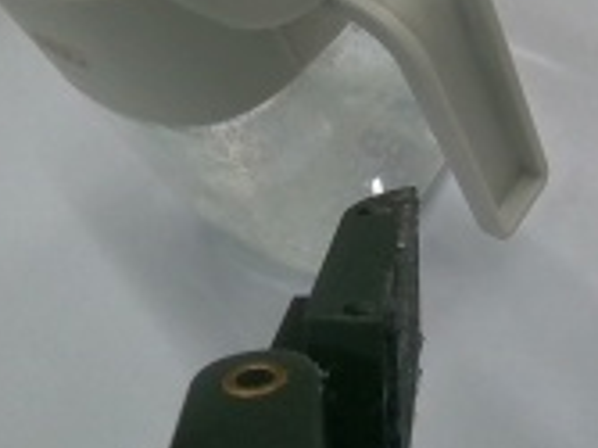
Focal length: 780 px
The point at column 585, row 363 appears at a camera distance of 17 cm.
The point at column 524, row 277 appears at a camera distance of 19 cm.
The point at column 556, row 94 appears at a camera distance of 22 cm.
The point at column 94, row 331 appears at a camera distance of 24 cm.
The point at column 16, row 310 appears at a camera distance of 26 cm.
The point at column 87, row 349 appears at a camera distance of 24 cm.
